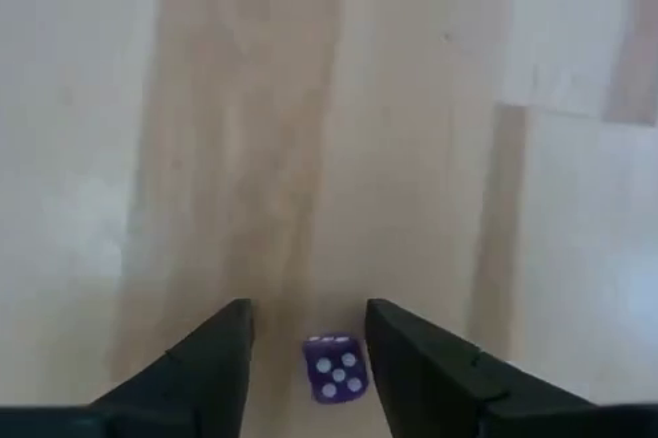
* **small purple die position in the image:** [335, 368]
